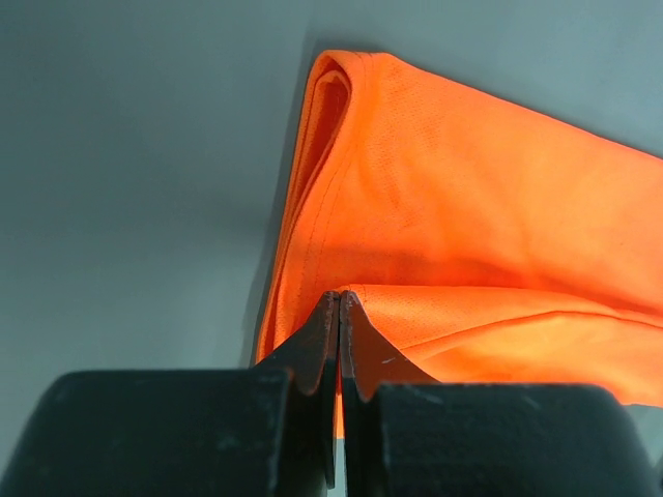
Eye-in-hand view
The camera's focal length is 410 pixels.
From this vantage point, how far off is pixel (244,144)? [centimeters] Looks like 14.5 cm.
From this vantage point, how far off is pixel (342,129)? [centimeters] Looks like 14.5 cm.
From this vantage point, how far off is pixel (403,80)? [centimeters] Looks like 15.7 cm.
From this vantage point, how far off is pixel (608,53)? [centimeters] Looks like 19.7 cm.
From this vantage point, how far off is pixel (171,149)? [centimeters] Looks like 13.5 cm.
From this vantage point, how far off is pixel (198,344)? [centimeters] Looks like 17.1 cm.
